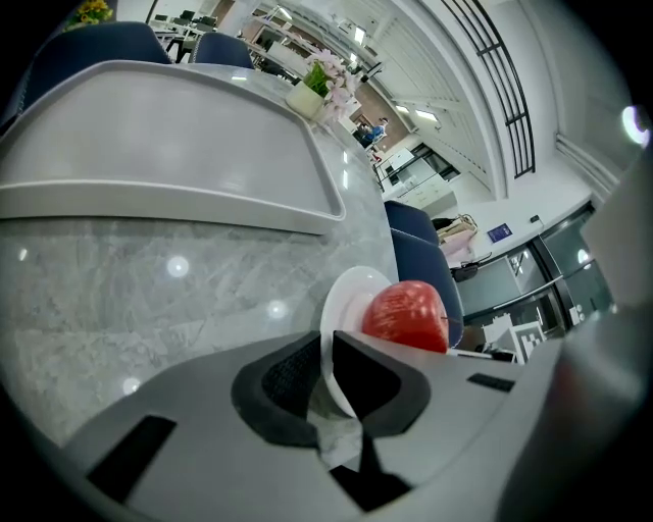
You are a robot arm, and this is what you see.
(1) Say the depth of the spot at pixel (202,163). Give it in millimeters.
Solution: roughly 101mm
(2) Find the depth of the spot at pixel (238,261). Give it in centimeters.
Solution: roughly 10.6cm
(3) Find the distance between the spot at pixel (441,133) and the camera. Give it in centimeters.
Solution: roughly 310.6cm
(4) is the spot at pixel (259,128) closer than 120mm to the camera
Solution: no
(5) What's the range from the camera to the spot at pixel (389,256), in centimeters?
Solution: roughly 31.4cm
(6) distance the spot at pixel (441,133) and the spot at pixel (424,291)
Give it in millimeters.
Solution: roughly 5782mm
